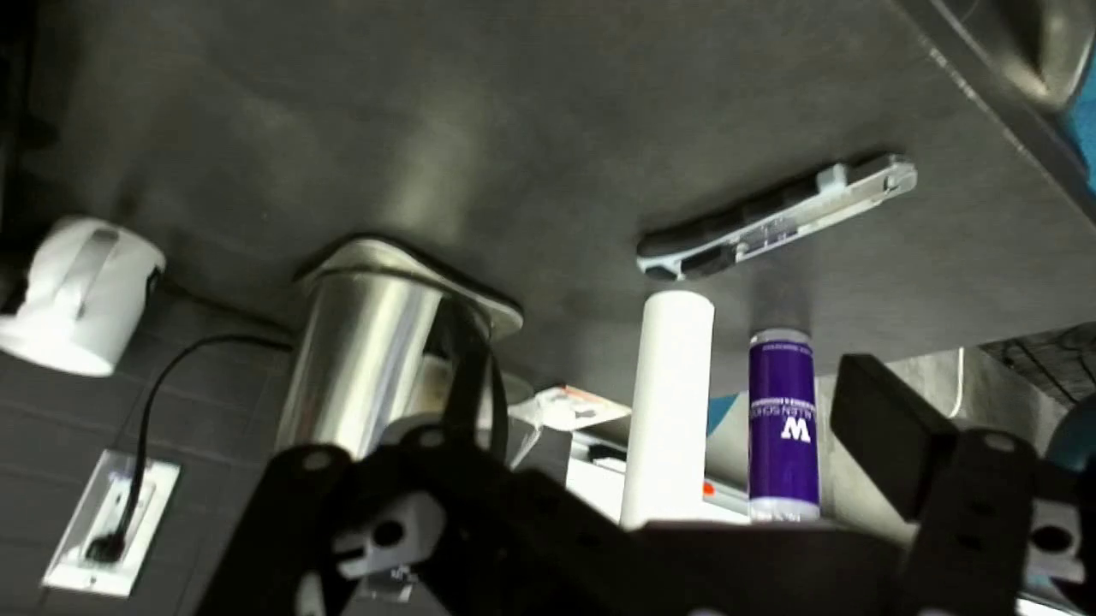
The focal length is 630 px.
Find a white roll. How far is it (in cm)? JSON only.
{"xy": [668, 435], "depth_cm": 42.7}
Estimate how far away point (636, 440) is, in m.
0.433
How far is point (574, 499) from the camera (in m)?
0.091
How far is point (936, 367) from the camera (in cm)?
195.6
